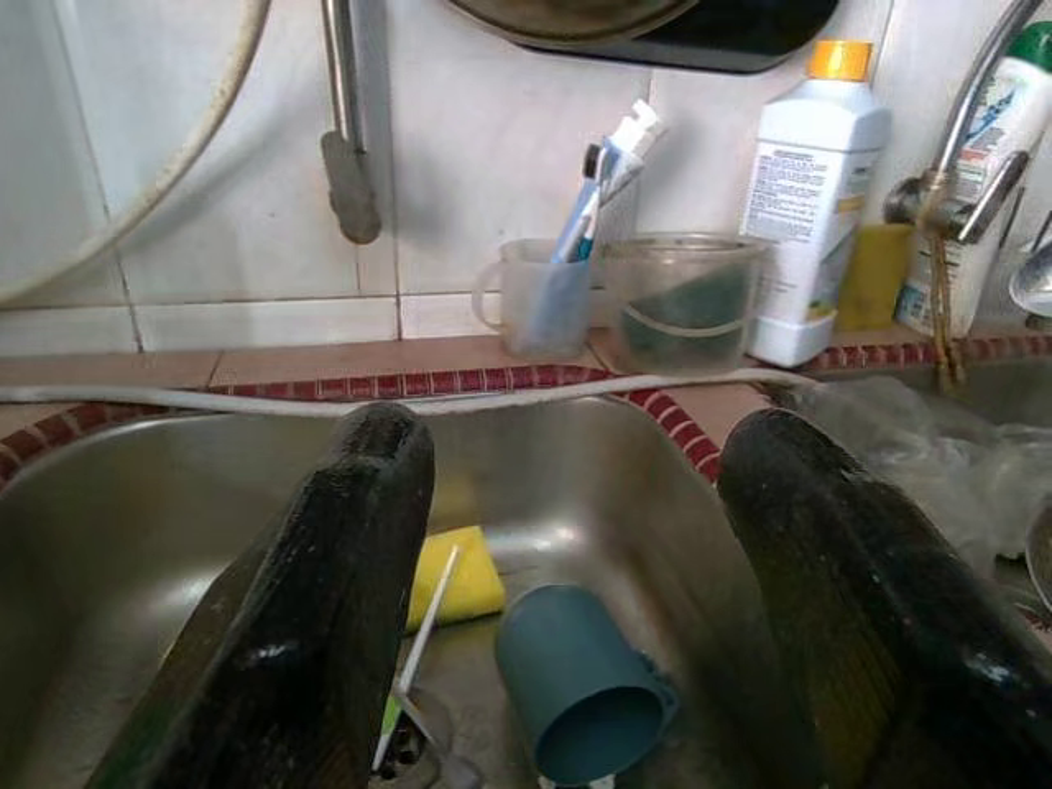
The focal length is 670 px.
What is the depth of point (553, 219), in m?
0.52
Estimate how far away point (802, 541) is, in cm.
8.0
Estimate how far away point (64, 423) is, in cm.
40.3
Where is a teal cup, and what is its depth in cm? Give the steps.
Pixel: (579, 681)
Opposite edges: (523, 727), (625, 639)
Size in pixels = √((625 - 523)² + (727 - 639)²) = 135 px
Real size ≈ 7.6 cm
Depth = focal length · real size / size in pixels = 670 · 7.6 / 135 = 37.7 cm
